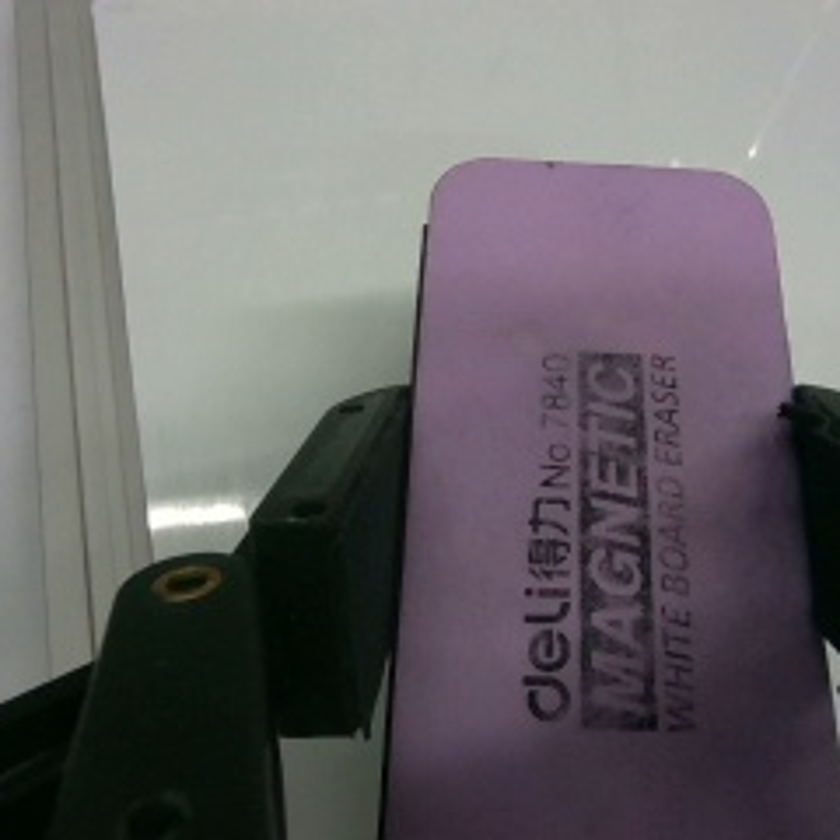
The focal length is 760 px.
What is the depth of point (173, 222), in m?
0.170
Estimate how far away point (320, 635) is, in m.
0.069
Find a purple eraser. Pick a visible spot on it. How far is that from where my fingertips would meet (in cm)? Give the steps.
Where the fingertips would meet: pixel (593, 471), depth: about 11.4 cm
Purple eraser: pixel (614, 712), depth: about 7.7 cm
Ahead = object depth - fingertip depth = 7.7 - 11.4 = -3.7 cm
Right of the fingertips: about -0.1 cm
Down from the fingertips: about 2.2 cm
Total distance = sqrt(ahead^2 + right^2 + down^2) = sqrt((-3.7)^2 + (-0.1)^2 + 2.2^2) = 4.3 cm
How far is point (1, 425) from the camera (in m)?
0.149
